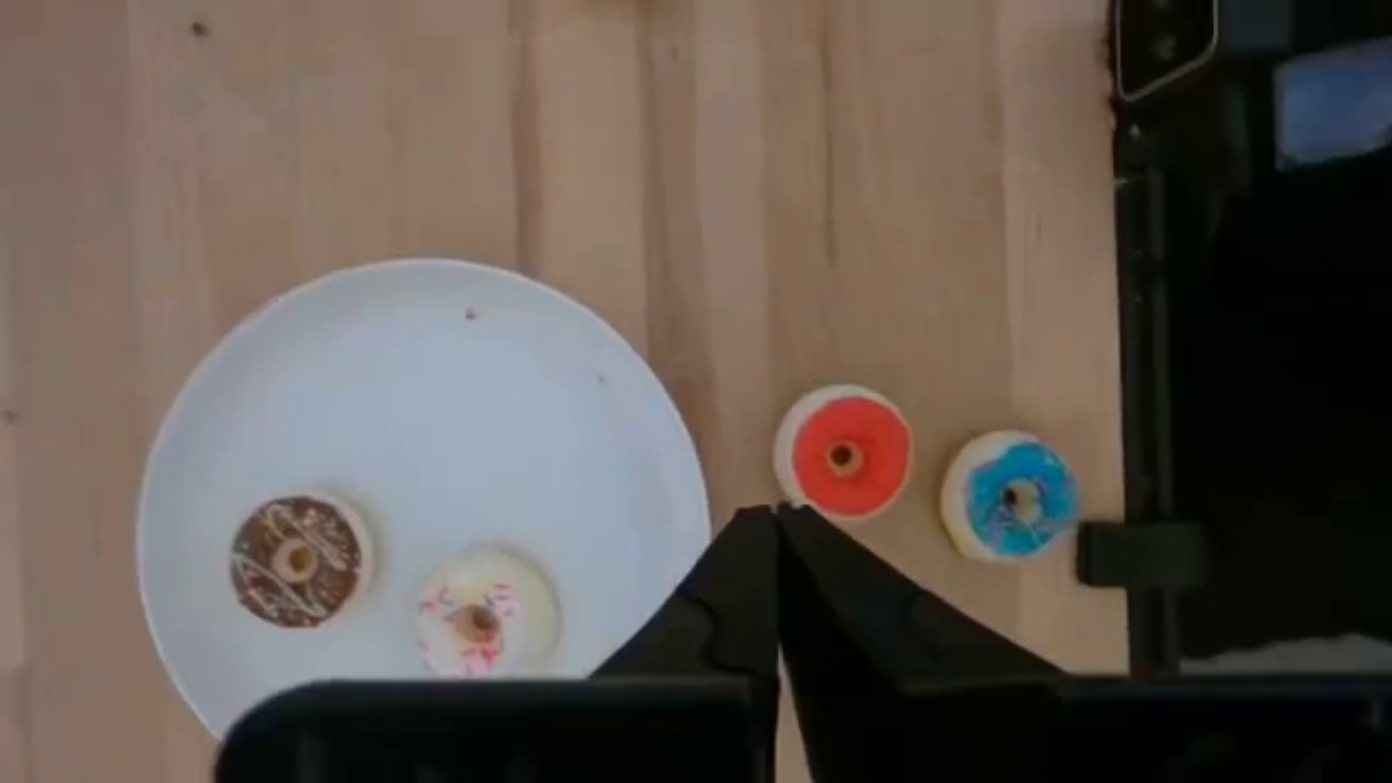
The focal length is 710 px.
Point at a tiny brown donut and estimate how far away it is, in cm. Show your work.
Location: (301, 547)
Edges: (231, 561), (368, 561)
Span in pixels = 368 - 231 = 137 px
Physical span ≈ 4.9 cm
Depth = focal length * physical span / span in pixels = 710 * 4.9 / 137 = 25.4 cm
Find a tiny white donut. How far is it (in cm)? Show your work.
Location: (486, 605)
Edges: (416, 613), (557, 613)
Span in pixels = 557 - 416 = 141 px
Physical span ≈ 5.0 cm
Depth = focal length * physical span / span in pixels = 710 * 5.0 / 141 = 25.2 cm
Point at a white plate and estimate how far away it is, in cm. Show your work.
Location: (423, 390)
Edges: (137, 527), (688, 435)
Span in pixels = sqrt((688 - 137)^2 + (527 - 435)^2) = 559 px
Physical span ≈ 19.2 cm
Depth = focal length * physical span / span in pixels = 710 * 19.2 / 559 = 24.4 cm
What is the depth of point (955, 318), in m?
0.279
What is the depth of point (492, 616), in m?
0.252
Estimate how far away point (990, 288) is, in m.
0.280
